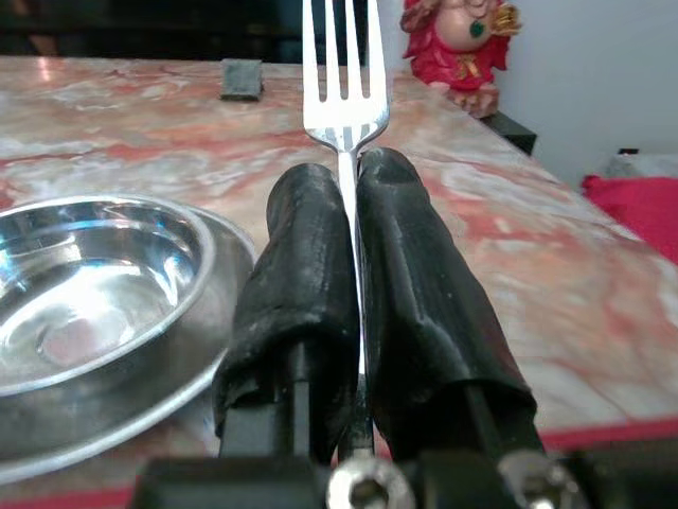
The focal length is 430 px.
**Question:** Which is at a greater distance from the camera, point (213,99) or point (630,245)?
**Answer:** point (213,99)

**Question:** Which is at a greater distance from the camera, point (164,330) or point (435,135)?
**Answer:** point (435,135)

**Question:** Which is at a greater distance from the camera, point (32,406) or point (493,316)?
**Answer:** point (32,406)

**Question:** Between point (435,135) and point (32,406), how far is it in millimetres?
**Answer:** 493 mm

**Question:** Let me know the depth of point (367,102). In millimetres, please.
**Answer:** 117 mm

**Question:** From point (367,102), how far is point (493,316) in millimetres?
**Answer:** 68 mm

